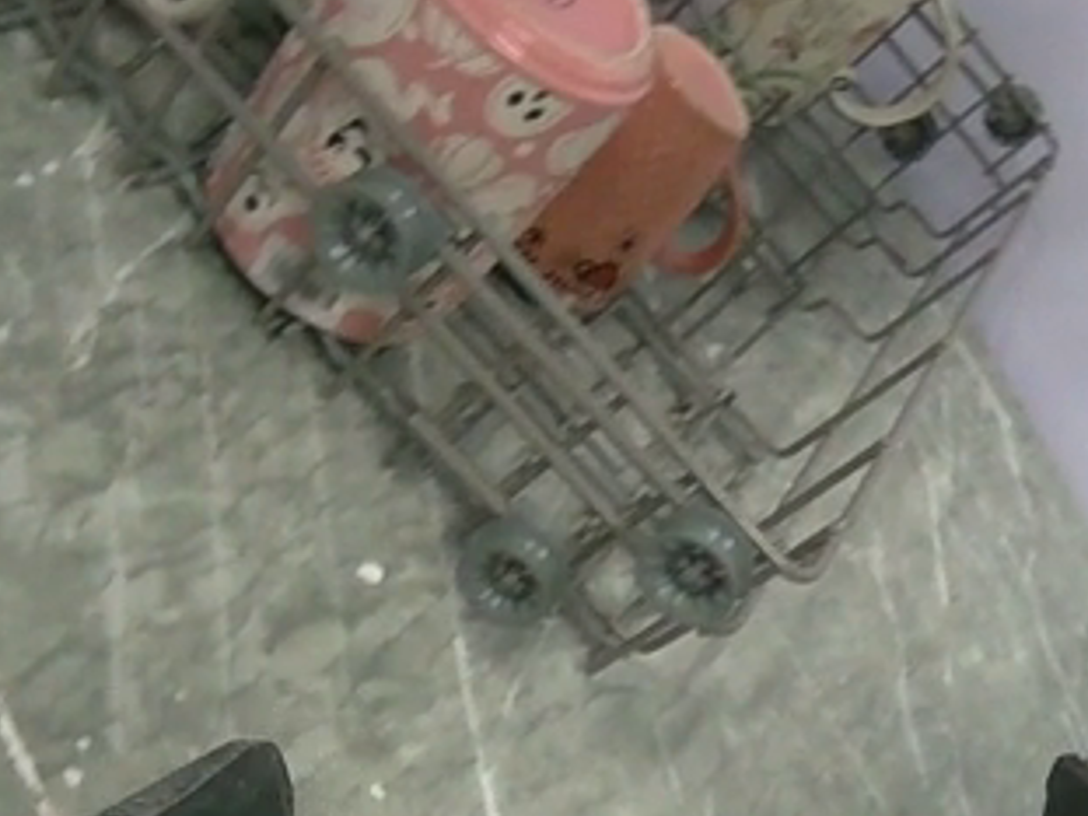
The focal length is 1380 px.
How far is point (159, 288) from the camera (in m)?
0.397
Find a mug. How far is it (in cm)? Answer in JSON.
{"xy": [481, 15], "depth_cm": 33.9}
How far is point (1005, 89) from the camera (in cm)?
71.1
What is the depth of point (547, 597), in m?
0.397
